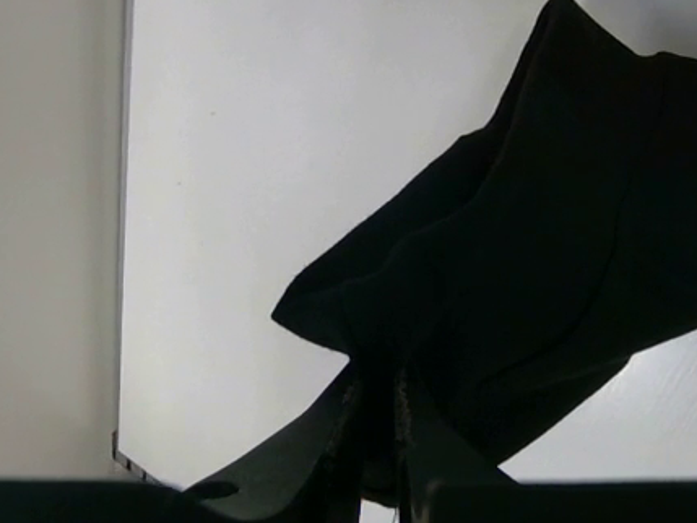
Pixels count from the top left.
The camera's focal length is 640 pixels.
pixel 671,470 depth value (centimeters): 42.0
pixel 627,377 depth (centimeters): 42.1
camera range to pixel 238,197 (centimeters): 58.2
which nearer pixel 239,471 or pixel 205,244: pixel 239,471
distance between pixel 239,471 and pixel 671,470 (centimeters): 43.1
relative depth pixel 337,95 wrt pixel 696,46 (centimeters): 14.5
pixel 696,46 → pixel 205,244 length (centimeters): 44.5
